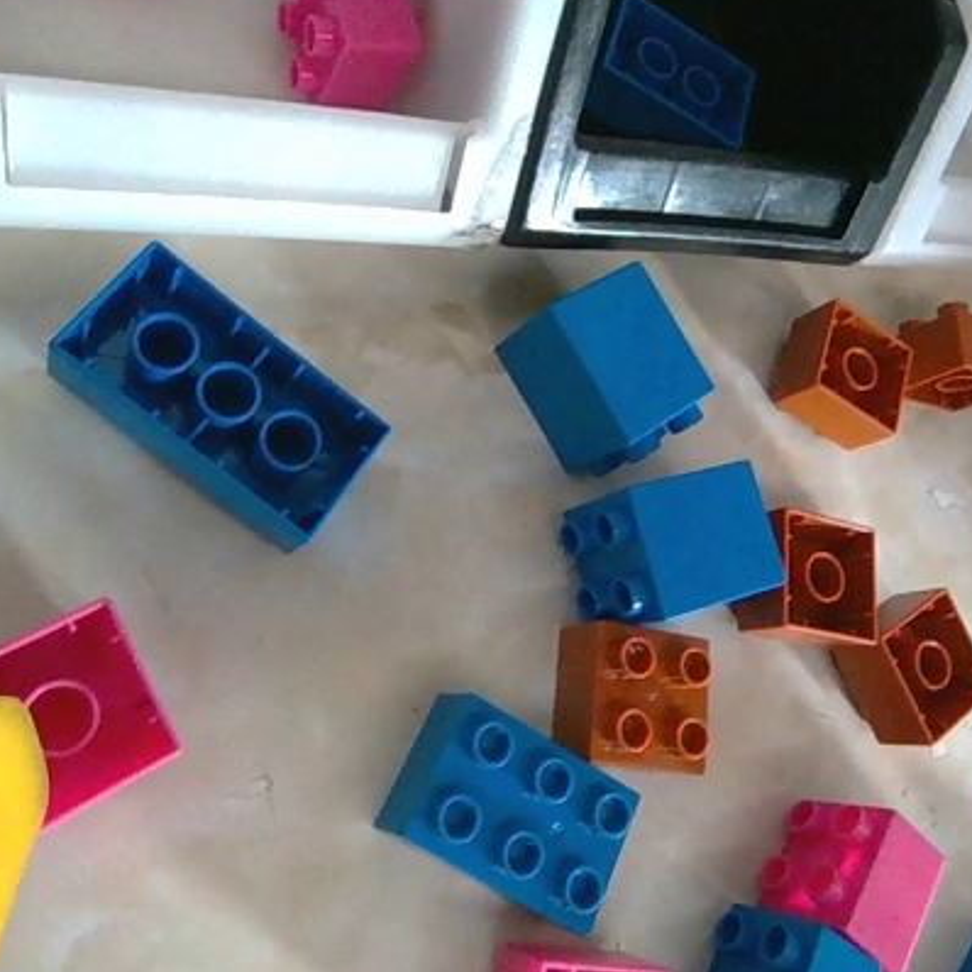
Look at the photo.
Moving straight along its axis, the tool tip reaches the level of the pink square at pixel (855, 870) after 3.3 inches.
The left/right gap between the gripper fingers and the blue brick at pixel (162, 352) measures 2.9 inches to the left.
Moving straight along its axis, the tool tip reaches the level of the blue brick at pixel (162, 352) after 4.5 inches.
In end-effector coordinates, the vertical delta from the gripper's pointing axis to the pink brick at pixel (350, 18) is 2.2 inches up.
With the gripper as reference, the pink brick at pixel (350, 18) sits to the left.
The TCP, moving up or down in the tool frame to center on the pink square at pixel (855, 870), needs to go 4.9 inches down.
